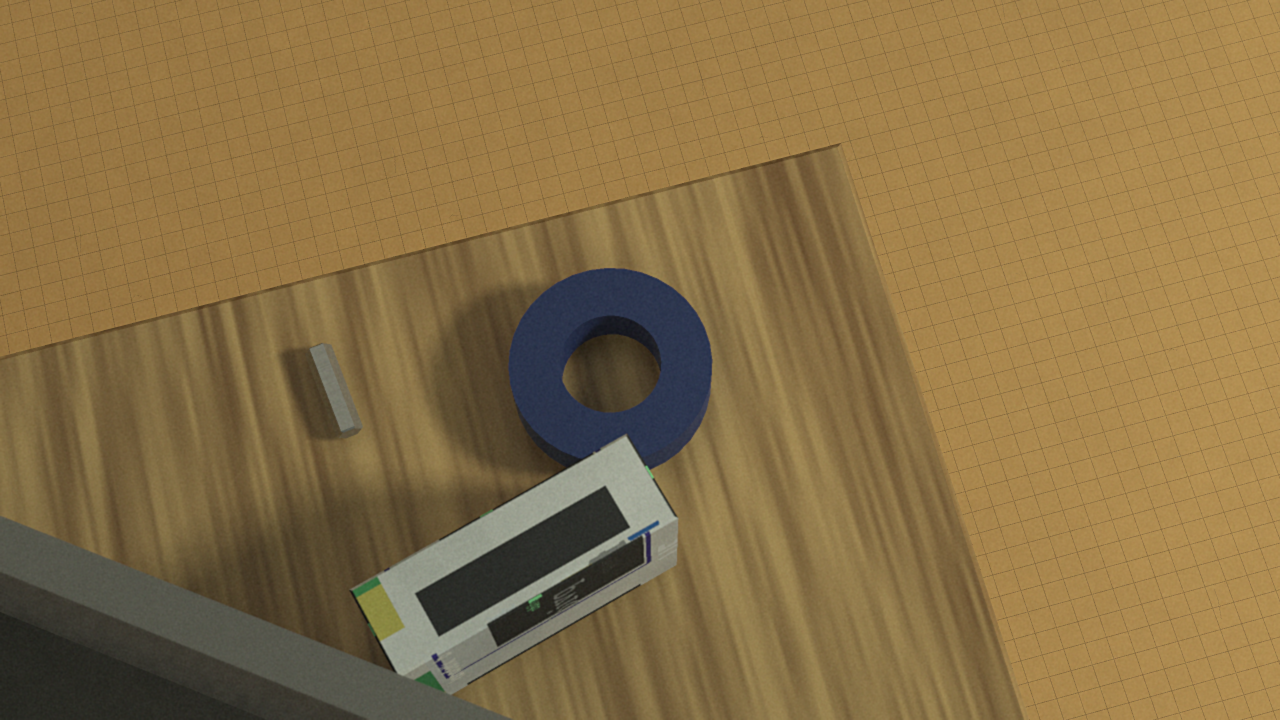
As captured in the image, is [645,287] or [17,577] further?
[645,287]

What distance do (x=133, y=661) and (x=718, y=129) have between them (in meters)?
0.83

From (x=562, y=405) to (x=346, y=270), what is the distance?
0.09 metres

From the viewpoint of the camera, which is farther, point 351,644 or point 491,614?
point 351,644

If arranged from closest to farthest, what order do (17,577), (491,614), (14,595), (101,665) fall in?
(17,577) → (14,595) → (491,614) → (101,665)

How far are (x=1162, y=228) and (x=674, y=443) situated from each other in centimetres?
79.4

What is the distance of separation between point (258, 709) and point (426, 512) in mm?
88

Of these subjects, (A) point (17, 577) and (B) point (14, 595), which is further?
(B) point (14, 595)

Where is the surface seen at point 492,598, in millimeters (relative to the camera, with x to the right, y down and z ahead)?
(-41, 67, 559)

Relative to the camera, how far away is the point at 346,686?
1.471 ft

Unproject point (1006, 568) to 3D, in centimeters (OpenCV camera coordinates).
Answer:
(23.2, 13.2, 126.7)

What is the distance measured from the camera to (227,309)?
656 mm

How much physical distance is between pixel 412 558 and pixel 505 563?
2.6 cm

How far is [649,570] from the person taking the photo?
612mm

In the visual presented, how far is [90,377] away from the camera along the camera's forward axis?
64.9 cm

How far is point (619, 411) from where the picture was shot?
0.64m

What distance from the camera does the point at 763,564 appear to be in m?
0.63

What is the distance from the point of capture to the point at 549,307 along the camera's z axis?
2.082ft

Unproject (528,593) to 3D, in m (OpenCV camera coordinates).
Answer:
(-0.031, 0.065, 0.559)

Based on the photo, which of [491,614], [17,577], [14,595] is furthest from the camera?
[491,614]

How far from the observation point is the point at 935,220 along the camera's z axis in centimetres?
133.8

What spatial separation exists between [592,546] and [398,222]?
0.81 metres

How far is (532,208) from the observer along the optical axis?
134.4 centimetres
